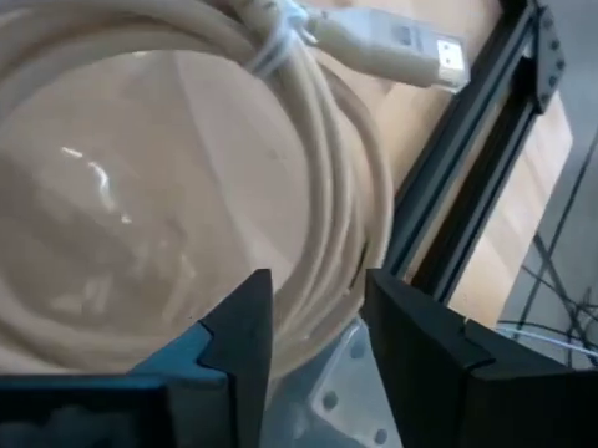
Q: fingertip offset to the USB plug at [416, 50] in gripper frame in centimetres?
2.7 centimeters right, then 6.1 centimeters up, then 3.5 centimeters forward
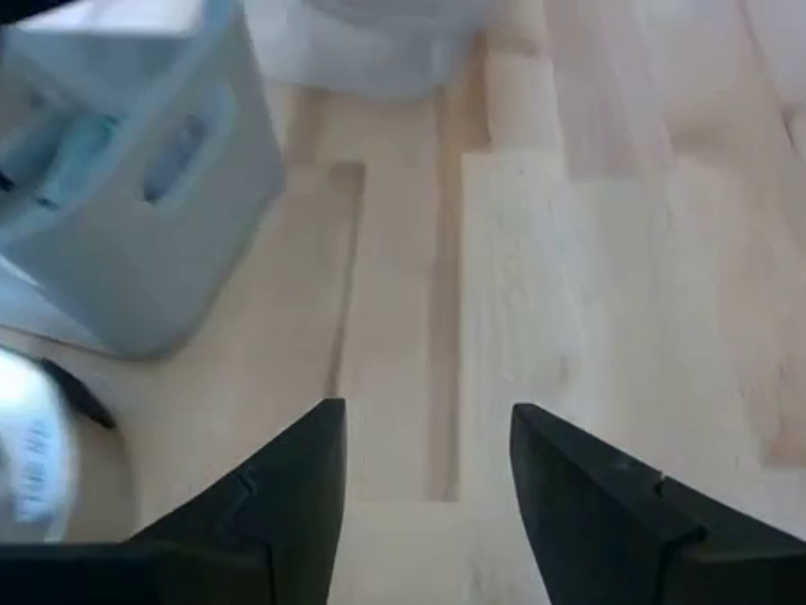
Q: fingertip offset to the bin at [107, 196] in gripper frame in centimetres?
8.9 centimeters left, then 3.4 centimeters up, then 7.4 centimeters forward
